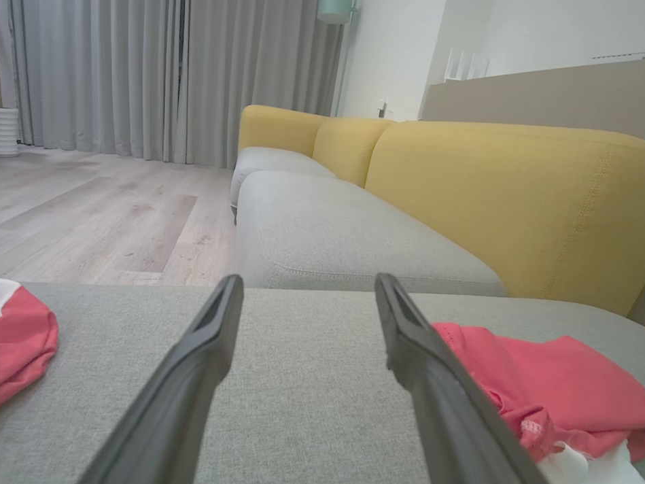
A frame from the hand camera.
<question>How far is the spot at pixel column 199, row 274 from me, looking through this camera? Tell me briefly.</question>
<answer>About 118.8 cm from the camera.</answer>
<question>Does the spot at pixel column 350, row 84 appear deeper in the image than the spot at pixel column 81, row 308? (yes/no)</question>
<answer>Yes</answer>
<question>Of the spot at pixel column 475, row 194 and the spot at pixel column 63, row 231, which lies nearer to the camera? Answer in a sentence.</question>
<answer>The spot at pixel column 475, row 194 sits closer.</answer>
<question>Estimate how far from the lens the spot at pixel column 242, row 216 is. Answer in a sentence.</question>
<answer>The depth is 110.1 cm.</answer>
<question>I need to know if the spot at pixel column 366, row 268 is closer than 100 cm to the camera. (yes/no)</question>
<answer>Yes</answer>
